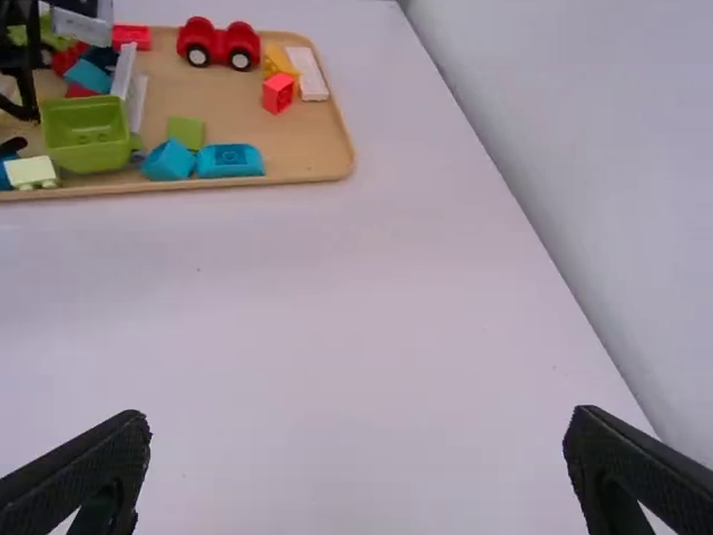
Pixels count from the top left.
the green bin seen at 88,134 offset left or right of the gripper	25.2 cm to the left
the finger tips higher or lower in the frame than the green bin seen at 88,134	lower
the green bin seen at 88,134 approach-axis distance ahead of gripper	34.6 cm
